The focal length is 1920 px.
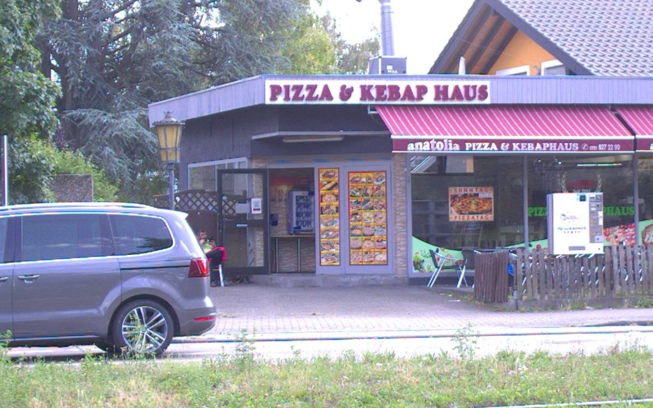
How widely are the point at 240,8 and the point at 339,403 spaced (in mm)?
47171

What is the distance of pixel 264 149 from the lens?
1503 inches

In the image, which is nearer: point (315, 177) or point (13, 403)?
point (13, 403)

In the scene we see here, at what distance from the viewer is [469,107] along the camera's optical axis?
35.7m

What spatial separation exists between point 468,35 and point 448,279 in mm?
15921

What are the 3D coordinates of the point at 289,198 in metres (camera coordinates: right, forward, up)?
(-0.76, 39.07, 0.12)

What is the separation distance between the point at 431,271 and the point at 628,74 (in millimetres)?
9037

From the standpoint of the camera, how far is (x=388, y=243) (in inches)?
1467

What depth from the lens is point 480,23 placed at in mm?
50611

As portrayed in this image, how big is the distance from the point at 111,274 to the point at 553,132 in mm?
16031

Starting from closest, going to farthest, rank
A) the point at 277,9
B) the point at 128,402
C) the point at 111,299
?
the point at 128,402 < the point at 111,299 < the point at 277,9

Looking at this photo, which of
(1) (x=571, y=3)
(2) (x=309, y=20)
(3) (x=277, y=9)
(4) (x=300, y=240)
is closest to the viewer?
(4) (x=300, y=240)

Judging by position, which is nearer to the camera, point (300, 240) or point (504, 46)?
point (300, 240)

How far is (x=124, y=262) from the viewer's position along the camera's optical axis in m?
20.7

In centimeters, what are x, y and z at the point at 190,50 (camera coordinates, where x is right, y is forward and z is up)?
(-418, 5925, 470)

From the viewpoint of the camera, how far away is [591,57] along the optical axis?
44107 millimetres

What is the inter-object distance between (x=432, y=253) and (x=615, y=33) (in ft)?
39.0

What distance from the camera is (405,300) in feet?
110

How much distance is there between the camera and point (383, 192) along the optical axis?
37.3m

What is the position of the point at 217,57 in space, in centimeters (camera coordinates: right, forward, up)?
(-369, 6517, 494)

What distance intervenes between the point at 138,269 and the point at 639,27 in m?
28.5

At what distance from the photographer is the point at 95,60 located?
58.8 m

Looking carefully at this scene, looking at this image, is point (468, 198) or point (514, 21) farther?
point (514, 21)
